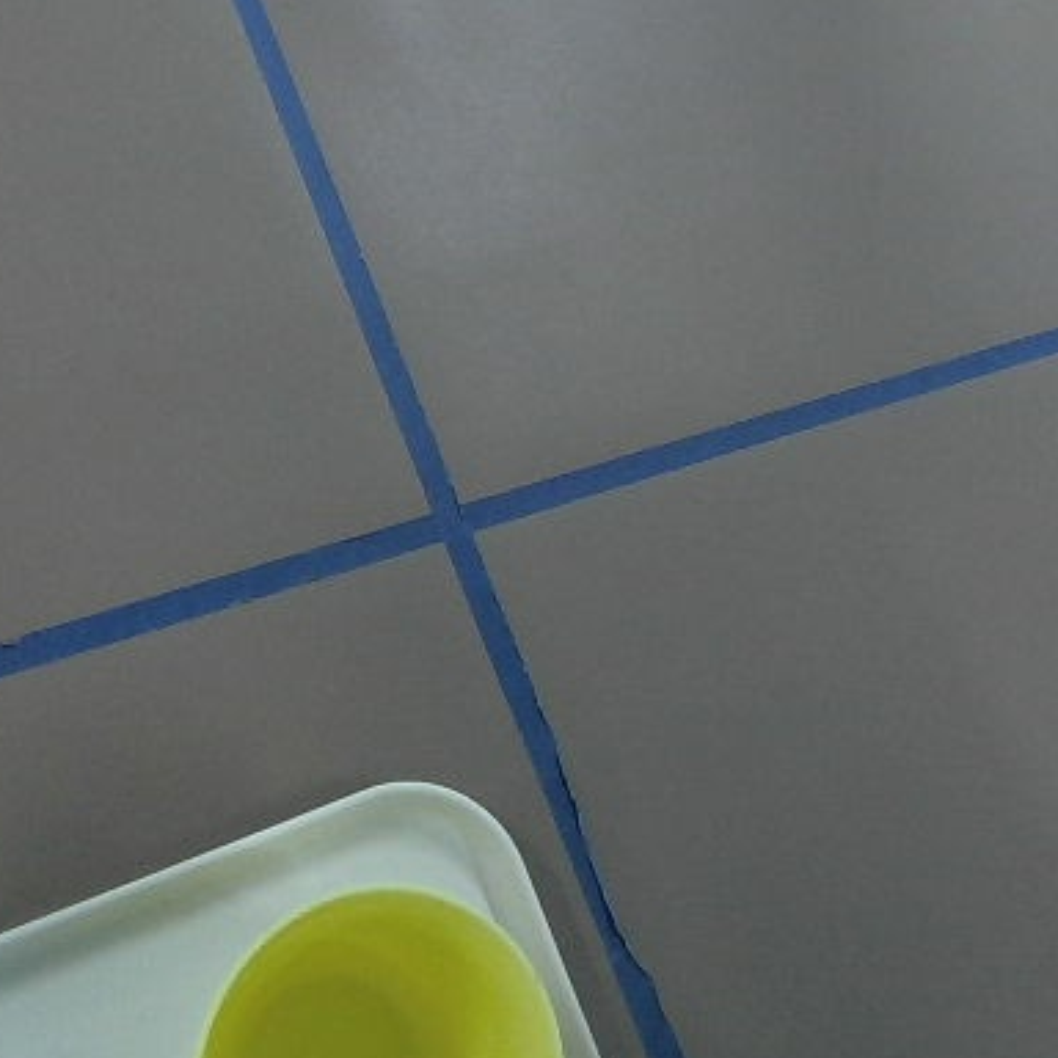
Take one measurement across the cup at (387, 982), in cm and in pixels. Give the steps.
Physical span ≈ 6.4 cm
Edges: (232, 982), (538, 982)
Span in pixels = 538 - 232 = 306 px
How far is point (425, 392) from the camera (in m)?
0.424
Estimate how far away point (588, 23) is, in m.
0.514
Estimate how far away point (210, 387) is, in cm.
40.3
